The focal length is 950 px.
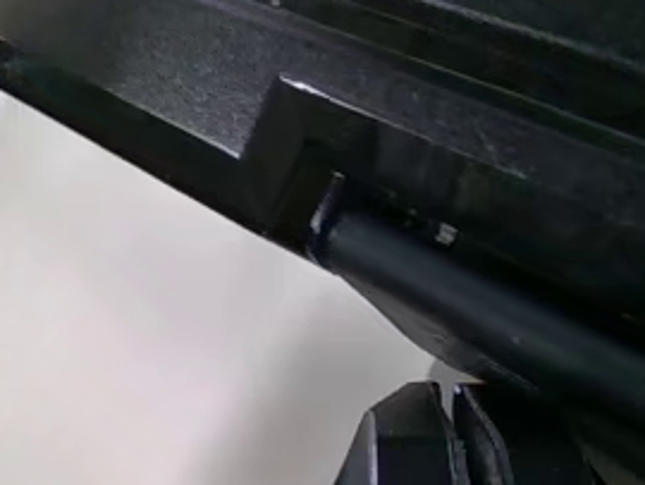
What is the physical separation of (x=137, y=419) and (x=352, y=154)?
0.211ft

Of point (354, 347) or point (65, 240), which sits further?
point (65, 240)

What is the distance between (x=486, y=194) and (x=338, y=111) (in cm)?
1.5

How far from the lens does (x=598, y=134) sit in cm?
6.7

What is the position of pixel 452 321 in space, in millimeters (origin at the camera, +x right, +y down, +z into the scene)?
(10, 6, 73)

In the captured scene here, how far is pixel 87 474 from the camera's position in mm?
127

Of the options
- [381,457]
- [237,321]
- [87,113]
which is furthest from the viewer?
[237,321]

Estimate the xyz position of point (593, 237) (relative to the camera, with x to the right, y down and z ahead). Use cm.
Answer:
(1.9, 0.0, 6.5)

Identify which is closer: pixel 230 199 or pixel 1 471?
pixel 230 199

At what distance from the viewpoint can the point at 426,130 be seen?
7.3 centimetres

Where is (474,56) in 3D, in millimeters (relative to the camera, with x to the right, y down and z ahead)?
(11, -14, 73)

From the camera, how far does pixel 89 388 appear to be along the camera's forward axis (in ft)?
0.43

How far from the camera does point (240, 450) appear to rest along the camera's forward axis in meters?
0.12

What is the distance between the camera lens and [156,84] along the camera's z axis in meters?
0.09

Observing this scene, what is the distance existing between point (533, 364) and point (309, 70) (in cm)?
3.0

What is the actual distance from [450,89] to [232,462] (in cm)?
6.1

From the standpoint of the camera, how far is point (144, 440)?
4.86 inches

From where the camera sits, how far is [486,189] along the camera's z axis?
0.07m

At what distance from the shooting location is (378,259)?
2.97 inches

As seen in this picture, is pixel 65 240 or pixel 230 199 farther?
pixel 65 240

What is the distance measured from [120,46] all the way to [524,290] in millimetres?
45

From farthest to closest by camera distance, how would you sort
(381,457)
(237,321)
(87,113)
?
1. (237,321)
2. (87,113)
3. (381,457)
